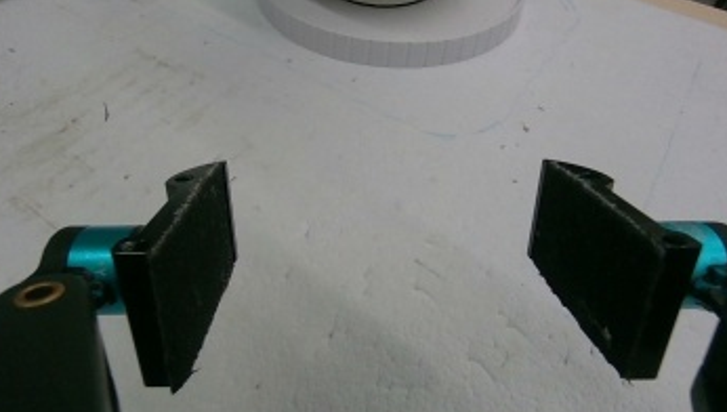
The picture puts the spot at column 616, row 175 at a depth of 20cm.
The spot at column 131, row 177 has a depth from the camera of 19cm.
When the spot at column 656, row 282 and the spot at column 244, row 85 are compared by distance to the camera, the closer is the spot at column 656, row 282.
